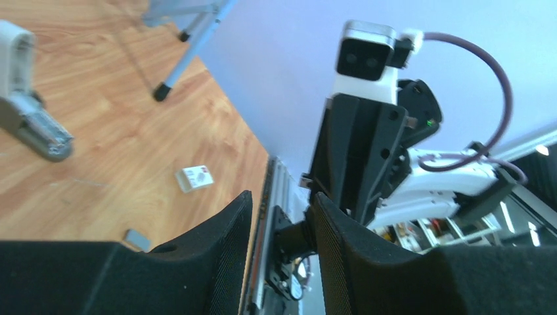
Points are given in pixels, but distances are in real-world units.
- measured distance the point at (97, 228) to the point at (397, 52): 0.303 m
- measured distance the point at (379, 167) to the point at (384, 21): 0.528 m
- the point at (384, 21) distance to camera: 0.619 m
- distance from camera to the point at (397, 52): 0.231 m
